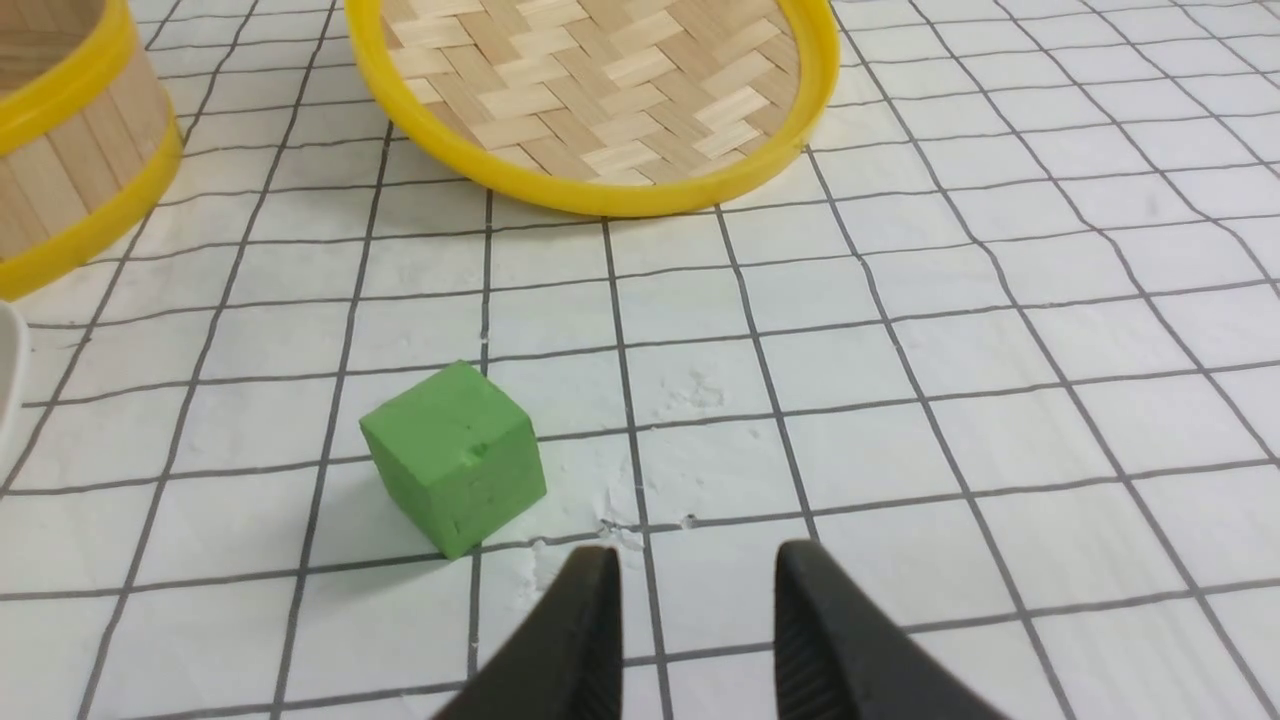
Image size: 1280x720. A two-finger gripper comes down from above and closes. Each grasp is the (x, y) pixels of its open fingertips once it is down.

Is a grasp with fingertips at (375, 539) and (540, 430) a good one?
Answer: Yes

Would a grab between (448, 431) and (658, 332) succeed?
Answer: No

